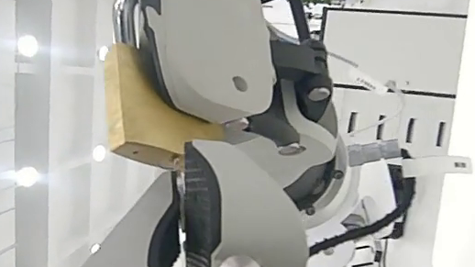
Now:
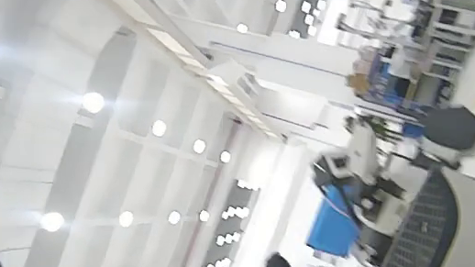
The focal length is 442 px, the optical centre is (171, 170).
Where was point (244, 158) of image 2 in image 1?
hidden
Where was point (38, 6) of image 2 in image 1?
out of view
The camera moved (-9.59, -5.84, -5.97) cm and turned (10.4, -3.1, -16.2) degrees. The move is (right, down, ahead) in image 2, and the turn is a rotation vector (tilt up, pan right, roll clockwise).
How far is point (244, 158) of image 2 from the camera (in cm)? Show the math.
In image 1: hidden, so can't triangulate
Estimated depth ≈ 818.3 cm
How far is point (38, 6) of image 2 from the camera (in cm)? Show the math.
In image 1: out of view, so can't triangulate
Estimated depth ≈ 428.9 cm
